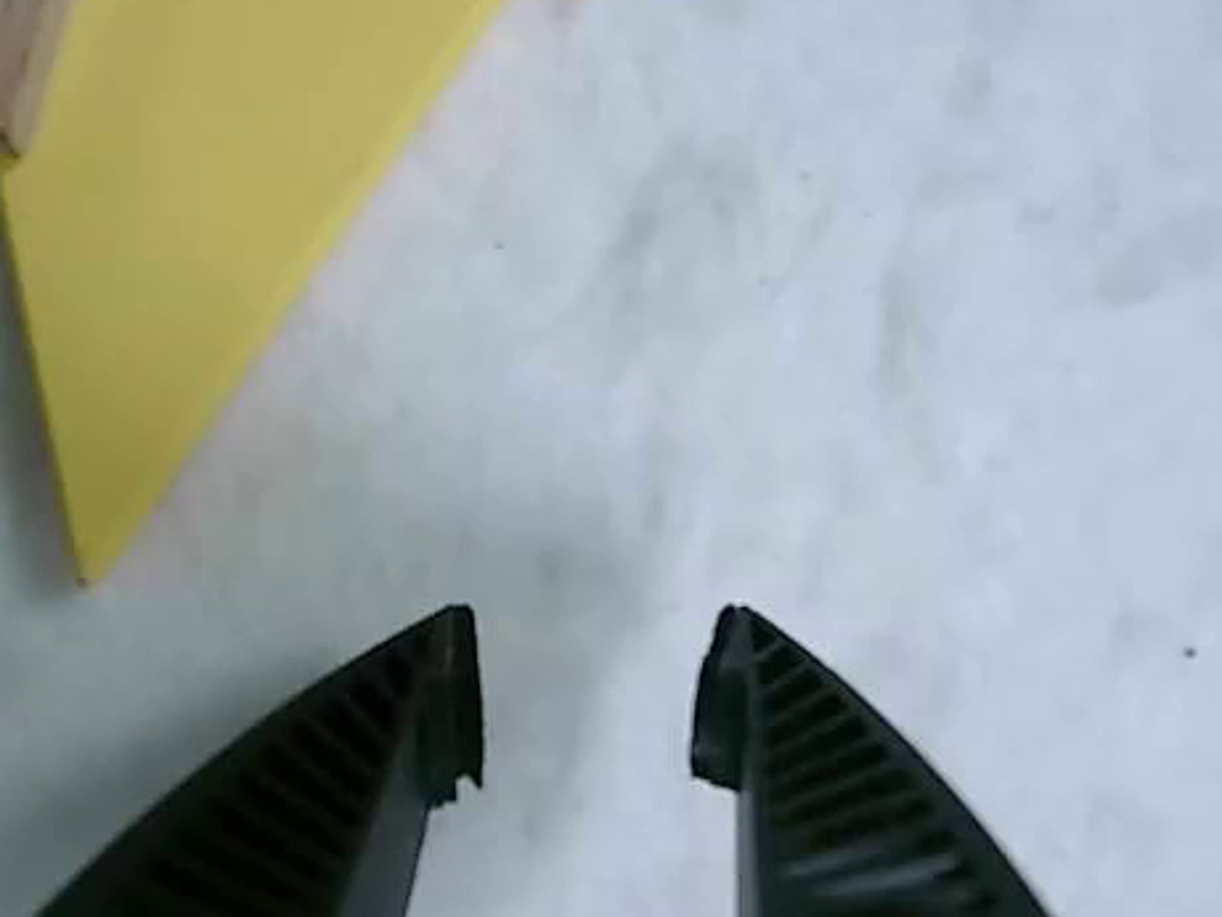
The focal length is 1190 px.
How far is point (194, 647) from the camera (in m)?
0.121
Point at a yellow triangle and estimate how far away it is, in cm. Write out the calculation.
Position in the image: (266, 30)
Edge pixels: (64, 45), (335, 231)
Size in the image = √((335 − 64)² + (231 − 45)²) = 329 px
Actual size ≈ 3.2 cm
Depth = focal length × actual size / size in the image = 1190 × 3.2 / 329 = 11.6 cm
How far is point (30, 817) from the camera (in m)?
0.118
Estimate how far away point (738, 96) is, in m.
0.137
